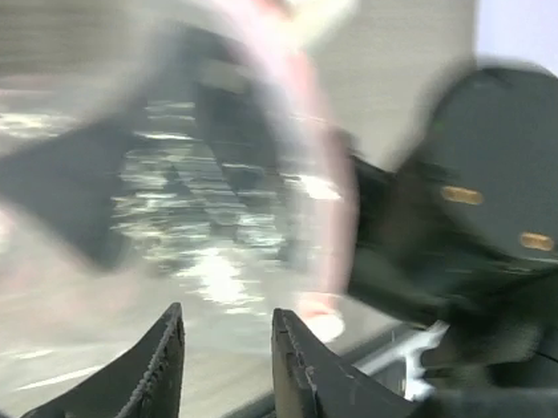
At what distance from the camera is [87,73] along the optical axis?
371 mm

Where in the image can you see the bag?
(152,181)

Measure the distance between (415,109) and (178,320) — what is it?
571 millimetres

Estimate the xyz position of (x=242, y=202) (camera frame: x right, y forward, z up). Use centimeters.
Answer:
(-1.4, 19.8, 0.2)

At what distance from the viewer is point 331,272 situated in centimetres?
20.3

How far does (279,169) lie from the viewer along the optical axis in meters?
0.194

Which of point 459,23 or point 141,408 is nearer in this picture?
point 141,408

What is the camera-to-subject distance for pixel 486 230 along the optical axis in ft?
0.420

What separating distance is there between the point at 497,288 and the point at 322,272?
0.064 meters

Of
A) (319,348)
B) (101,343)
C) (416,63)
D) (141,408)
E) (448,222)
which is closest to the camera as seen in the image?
(141,408)

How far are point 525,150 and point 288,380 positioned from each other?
84 millimetres

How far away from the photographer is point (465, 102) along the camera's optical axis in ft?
0.449

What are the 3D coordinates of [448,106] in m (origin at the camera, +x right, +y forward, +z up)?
(0.042, 0.136, 0.025)

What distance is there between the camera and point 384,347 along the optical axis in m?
0.689

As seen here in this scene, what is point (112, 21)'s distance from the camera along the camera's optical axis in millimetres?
379

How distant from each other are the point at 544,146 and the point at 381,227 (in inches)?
2.09

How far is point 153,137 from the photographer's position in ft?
0.633

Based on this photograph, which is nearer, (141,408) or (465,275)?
(141,408)
